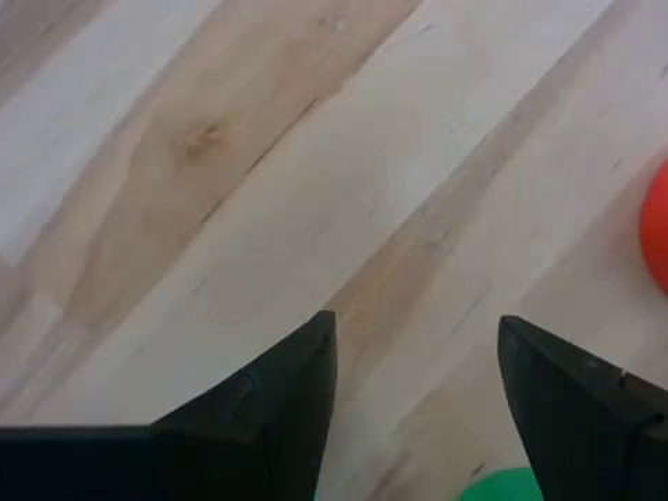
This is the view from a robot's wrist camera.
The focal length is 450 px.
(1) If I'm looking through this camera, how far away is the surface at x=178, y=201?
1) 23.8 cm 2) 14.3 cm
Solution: 2) 14.3 cm
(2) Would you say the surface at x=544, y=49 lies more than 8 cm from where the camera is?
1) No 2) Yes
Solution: 2) Yes
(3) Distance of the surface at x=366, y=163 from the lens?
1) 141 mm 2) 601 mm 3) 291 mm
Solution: 1) 141 mm
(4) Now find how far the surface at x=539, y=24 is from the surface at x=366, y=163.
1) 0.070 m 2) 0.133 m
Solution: 1) 0.070 m
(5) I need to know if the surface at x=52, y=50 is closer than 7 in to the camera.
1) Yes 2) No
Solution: 1) Yes
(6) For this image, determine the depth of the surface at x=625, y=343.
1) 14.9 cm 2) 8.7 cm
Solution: 1) 14.9 cm
